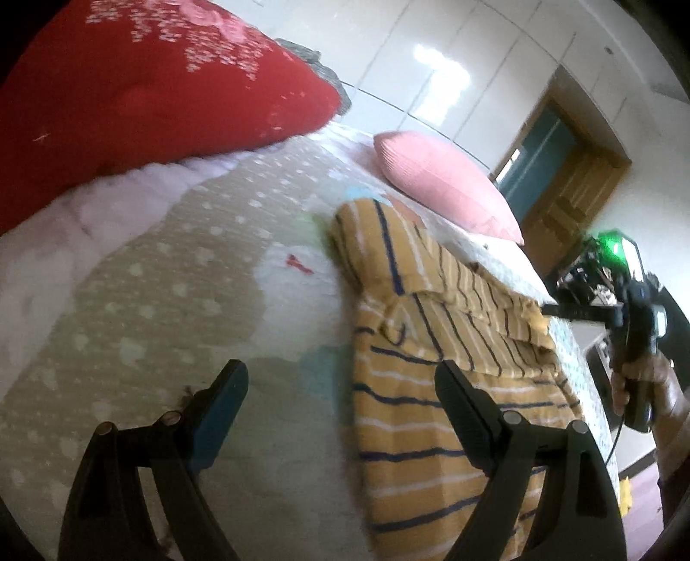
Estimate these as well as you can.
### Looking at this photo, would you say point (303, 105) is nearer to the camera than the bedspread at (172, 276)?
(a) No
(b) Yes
a

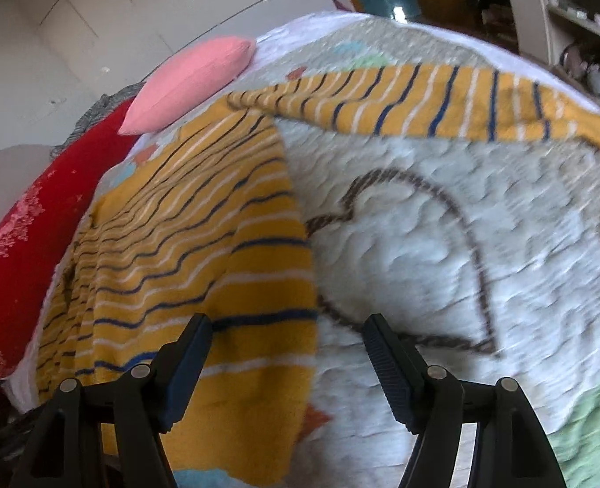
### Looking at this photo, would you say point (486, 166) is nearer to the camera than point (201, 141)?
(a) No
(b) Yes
b

